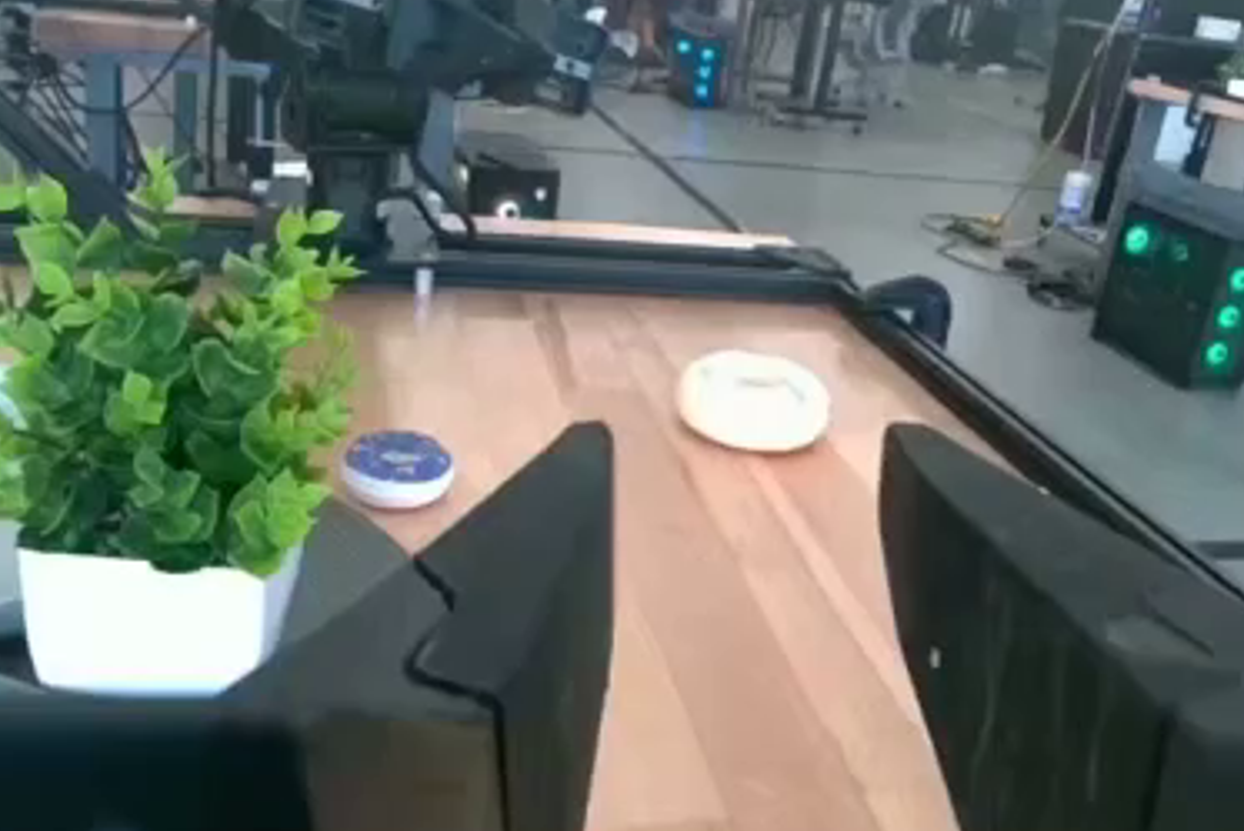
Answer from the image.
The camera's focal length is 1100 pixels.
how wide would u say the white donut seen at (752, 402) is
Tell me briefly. Maybe 8.3cm.
